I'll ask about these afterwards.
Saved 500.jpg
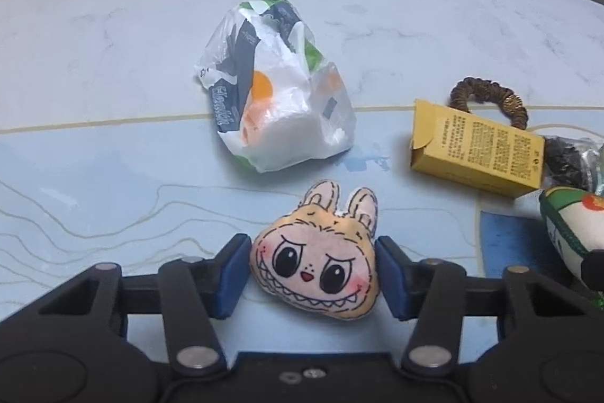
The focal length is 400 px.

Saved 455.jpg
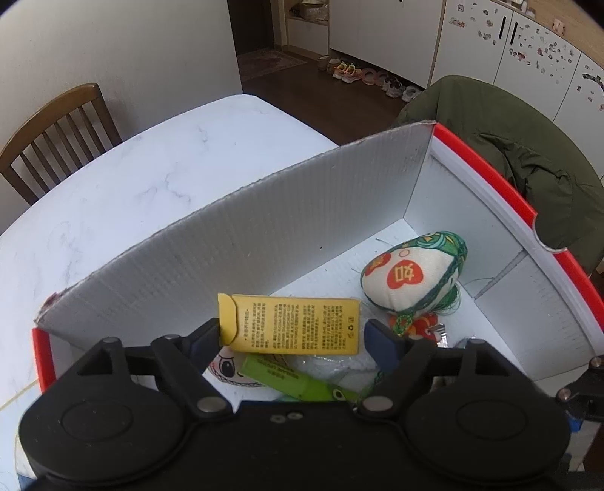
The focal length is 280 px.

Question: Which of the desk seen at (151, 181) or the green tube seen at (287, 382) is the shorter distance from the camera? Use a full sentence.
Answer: Between the desk seen at (151, 181) and the green tube seen at (287, 382), the one closer to the camera is the green tube.

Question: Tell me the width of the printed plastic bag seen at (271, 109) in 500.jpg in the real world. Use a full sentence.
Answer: A grasp on the printed plastic bag seen at (271, 109) in 500.jpg requires a jaw opening of about 0.07 m.

